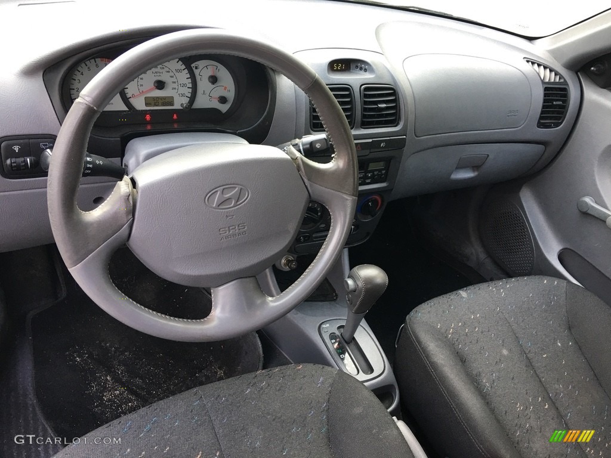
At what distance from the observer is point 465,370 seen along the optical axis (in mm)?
1094

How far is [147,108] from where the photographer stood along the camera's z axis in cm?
104

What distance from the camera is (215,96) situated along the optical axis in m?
1.10

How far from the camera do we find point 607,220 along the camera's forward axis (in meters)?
1.55

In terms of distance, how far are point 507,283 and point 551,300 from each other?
11 cm

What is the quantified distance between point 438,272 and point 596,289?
0.61 metres

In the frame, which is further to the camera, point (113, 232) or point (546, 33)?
point (546, 33)

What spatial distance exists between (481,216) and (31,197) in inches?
65.0

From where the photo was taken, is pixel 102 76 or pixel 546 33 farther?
pixel 546 33

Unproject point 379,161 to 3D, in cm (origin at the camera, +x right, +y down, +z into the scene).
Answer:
(20, -19, 134)

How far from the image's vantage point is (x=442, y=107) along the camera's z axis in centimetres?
138

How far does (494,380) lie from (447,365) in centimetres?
11

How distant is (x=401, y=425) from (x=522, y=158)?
109 centimetres

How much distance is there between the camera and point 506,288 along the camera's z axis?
1.30 metres

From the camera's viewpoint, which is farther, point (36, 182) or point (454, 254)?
point (454, 254)

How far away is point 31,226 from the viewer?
106 cm

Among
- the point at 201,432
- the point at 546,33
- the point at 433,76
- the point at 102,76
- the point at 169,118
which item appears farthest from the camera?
the point at 546,33

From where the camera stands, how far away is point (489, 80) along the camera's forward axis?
4.83ft

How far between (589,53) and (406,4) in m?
0.61

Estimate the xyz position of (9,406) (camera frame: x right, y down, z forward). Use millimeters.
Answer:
(-836, 501, 1372)

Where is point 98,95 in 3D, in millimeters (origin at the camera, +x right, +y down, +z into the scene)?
(-272, -176, 638)

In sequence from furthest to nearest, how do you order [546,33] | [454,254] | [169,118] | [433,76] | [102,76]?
[454,254]
[546,33]
[433,76]
[169,118]
[102,76]

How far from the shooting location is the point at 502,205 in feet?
6.38
